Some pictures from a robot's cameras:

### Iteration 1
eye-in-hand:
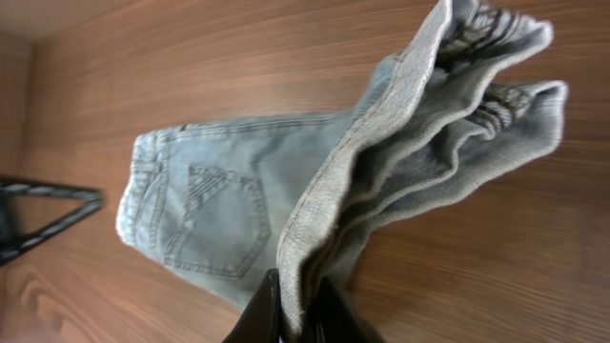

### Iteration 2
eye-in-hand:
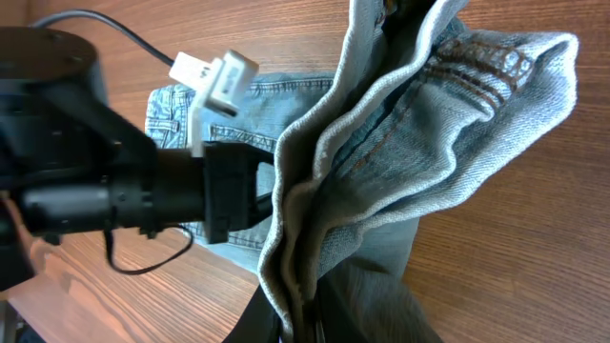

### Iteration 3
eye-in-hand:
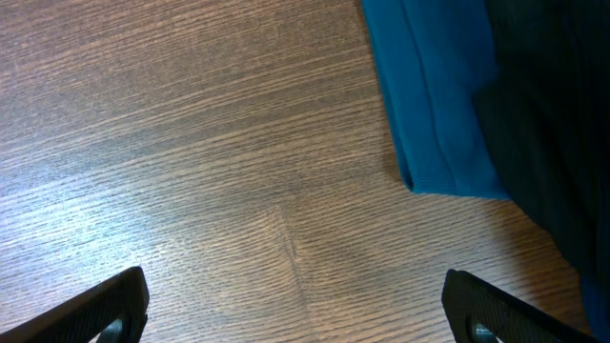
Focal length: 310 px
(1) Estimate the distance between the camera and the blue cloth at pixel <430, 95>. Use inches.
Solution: 6.1 inches.
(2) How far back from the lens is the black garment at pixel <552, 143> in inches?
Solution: 5.3 inches.
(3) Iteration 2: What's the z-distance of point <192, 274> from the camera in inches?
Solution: 16.3 inches.
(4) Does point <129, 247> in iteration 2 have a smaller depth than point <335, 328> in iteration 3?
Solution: Nope.
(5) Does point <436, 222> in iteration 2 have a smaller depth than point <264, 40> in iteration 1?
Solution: Yep.
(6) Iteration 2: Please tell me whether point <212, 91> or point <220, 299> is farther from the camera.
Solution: Point <220, 299>.
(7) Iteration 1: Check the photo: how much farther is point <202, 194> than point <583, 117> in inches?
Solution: 6.0 inches.
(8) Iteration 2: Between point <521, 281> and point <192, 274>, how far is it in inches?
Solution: 14.5 inches.
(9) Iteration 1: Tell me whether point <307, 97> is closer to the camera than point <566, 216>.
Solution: Nope.
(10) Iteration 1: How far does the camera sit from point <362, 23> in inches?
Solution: 12.2 inches.
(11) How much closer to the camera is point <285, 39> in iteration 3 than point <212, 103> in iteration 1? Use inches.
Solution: 9.9 inches.
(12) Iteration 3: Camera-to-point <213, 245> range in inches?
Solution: 6.5 inches.
